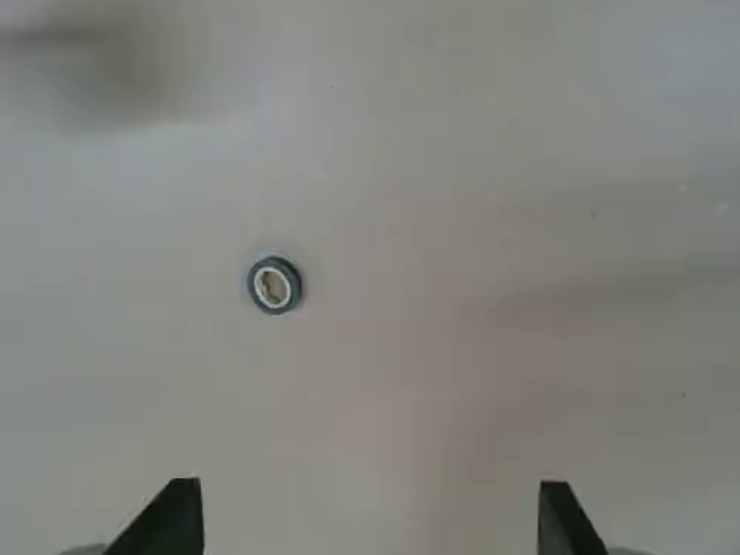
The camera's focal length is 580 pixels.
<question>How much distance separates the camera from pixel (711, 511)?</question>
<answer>Roughly 23.5 in</answer>
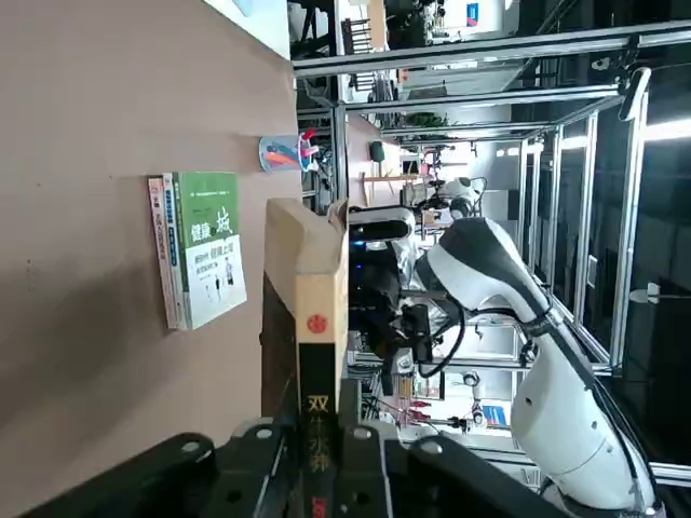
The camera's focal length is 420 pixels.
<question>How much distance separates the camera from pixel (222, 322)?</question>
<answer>Roughly 31.6 in</answer>
